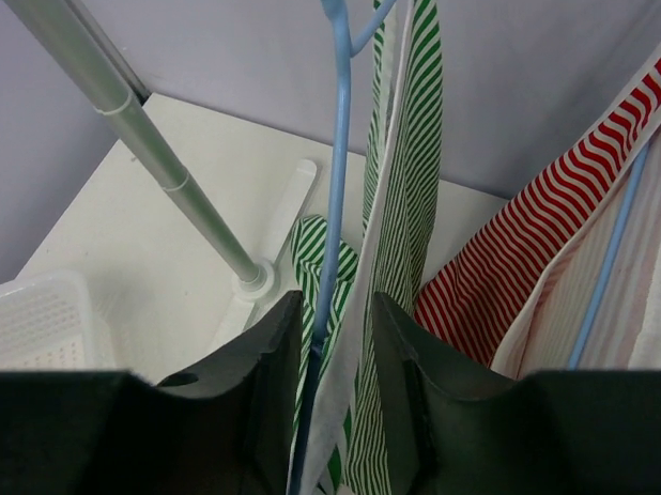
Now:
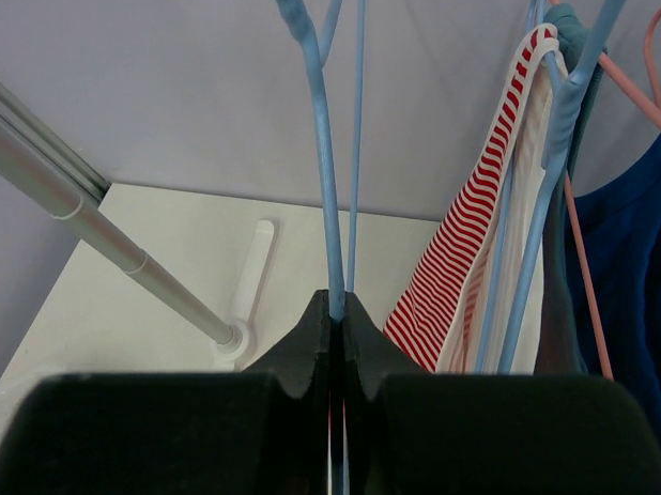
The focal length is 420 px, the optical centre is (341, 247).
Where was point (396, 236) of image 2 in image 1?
[445, 202]
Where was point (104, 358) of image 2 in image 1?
[122, 273]
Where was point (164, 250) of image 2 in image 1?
[197, 173]
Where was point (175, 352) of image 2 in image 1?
[196, 280]
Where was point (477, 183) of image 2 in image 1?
[582, 157]
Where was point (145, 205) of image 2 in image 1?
[184, 122]
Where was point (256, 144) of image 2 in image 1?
[315, 74]
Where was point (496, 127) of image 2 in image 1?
[635, 92]
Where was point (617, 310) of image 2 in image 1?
out of view
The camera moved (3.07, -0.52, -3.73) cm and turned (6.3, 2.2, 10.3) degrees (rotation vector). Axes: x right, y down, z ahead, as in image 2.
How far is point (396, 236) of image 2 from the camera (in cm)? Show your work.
Match in image 1: (445, 202)
Lens distortion: small
With the camera's turn undone = (445, 202) rotated by (-6.3, -2.2, -10.3) degrees = (422, 232)
Disparity in x = 422 - 396 = 26 px
Pixels from centre = 422 - 341 = 81 px
Depth = (focal length * move right - pixels from centre * move ahead) / disparity = (420 * 3.07 - 81 * (-3.73)) / 26 = (1289.4 - (-302.13)) / 26 = 1591.53 / 26 = 61.2 cm
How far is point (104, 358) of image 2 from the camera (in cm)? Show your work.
Match in image 1: (122, 273)
Lens distortion: small
With the camera's turn undone = (122, 273) rotated by (-6.3, -2.2, -10.3) degrees = (110, 363)
Disparity in x = 110 - 104 = 6 px, too small to triangulate
Depth ≈ 58.0 cm
